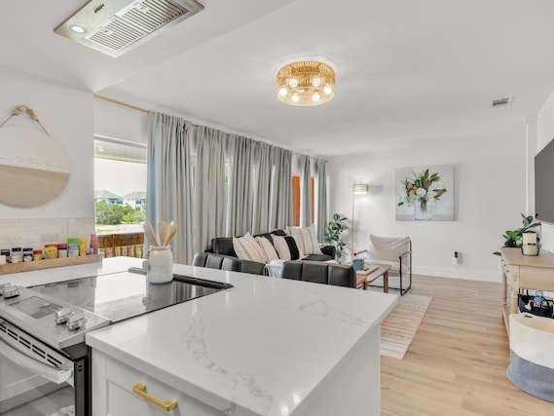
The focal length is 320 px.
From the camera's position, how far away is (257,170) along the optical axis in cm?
491

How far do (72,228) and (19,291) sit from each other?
0.91 meters

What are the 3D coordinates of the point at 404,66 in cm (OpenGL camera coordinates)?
(104, 115, -259)

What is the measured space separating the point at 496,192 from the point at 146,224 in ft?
18.6

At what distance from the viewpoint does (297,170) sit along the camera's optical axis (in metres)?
6.28

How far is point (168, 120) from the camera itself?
3.49 metres

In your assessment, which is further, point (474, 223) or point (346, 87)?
point (474, 223)

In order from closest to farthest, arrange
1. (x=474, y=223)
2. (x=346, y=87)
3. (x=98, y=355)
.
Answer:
(x=98, y=355)
(x=346, y=87)
(x=474, y=223)

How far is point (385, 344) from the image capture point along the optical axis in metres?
2.89

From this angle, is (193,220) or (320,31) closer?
(320,31)

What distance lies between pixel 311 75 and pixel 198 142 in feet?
6.40

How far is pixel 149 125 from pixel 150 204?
0.84 m

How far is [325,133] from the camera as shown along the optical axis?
490cm

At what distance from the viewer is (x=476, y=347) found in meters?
2.84

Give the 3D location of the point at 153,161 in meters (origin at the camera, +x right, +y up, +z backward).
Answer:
(-1.32, 0.50, -3.32)

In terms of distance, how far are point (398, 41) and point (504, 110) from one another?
2.53 metres

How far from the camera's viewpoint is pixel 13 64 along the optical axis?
1.83 metres

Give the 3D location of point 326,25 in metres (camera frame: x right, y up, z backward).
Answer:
(0.31, 1.15, -1.99)

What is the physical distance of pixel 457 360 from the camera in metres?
2.59

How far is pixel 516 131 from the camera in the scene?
5022mm

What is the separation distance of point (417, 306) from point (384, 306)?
321 centimetres

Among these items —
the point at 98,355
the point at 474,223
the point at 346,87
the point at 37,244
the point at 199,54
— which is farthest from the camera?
the point at 474,223

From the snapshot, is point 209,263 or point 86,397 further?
point 209,263
